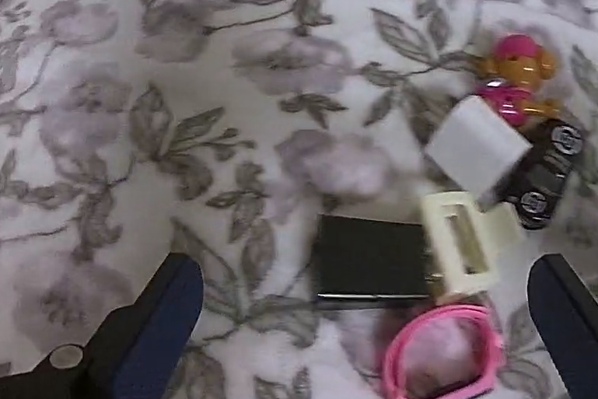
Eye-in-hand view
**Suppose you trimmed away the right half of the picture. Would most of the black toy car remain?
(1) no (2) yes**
1

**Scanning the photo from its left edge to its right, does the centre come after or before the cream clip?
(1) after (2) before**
2

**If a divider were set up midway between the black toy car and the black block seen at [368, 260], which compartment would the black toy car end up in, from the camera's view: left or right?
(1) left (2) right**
2

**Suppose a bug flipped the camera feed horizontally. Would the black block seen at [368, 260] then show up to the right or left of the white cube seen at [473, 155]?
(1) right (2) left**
1

